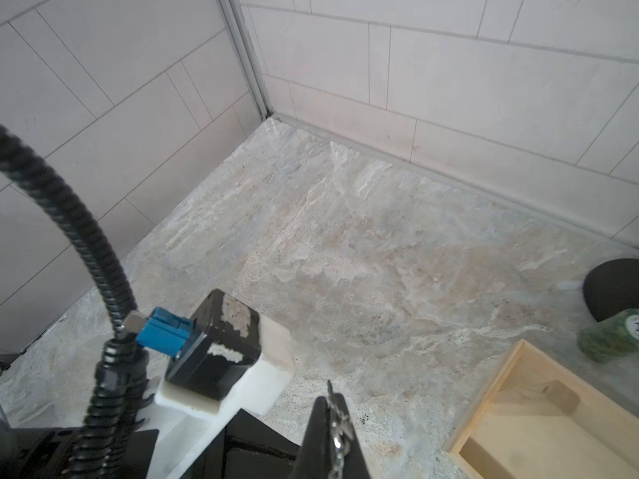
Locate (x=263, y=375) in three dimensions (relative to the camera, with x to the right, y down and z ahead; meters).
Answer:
(-0.023, 0.054, 0.111)

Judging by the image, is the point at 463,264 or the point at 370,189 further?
the point at 370,189

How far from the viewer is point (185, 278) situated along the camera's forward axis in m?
0.490

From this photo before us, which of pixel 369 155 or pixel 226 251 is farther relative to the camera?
pixel 369 155

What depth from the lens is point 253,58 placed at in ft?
2.071

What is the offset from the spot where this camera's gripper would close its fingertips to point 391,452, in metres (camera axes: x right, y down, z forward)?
(0.083, 0.179, 0.211)

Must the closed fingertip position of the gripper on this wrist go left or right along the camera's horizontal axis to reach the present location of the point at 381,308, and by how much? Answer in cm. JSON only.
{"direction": "right", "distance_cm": 8.9}

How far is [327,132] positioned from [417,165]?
0.703ft

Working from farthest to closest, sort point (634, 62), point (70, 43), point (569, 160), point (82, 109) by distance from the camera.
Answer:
point (82, 109) > point (70, 43) > point (569, 160) > point (634, 62)

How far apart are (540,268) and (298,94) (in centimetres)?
55.6

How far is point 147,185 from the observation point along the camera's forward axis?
59.4 cm

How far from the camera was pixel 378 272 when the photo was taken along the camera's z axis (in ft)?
1.389

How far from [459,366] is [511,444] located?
87 millimetres

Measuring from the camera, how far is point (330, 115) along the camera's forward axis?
1.978ft

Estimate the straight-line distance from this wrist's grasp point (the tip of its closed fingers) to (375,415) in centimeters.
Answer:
28.6

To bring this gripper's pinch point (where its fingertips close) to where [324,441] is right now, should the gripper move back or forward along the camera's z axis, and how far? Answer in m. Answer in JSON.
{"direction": "back", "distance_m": 0.024}

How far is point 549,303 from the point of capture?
1.155ft

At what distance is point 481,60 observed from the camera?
0.359m

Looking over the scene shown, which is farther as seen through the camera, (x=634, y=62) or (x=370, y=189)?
(x=370, y=189)

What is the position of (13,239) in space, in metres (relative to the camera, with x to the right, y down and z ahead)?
(-0.510, -0.001, 0.460)

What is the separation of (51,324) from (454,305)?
0.761 metres

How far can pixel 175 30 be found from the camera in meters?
0.526

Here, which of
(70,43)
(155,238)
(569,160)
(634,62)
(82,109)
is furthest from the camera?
(155,238)

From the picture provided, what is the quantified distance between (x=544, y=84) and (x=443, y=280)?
0.259 meters

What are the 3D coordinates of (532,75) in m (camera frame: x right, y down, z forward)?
(0.262, -0.187, 0.334)

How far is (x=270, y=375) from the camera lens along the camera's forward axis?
0.367 ft

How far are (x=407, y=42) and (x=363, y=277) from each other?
33.0cm
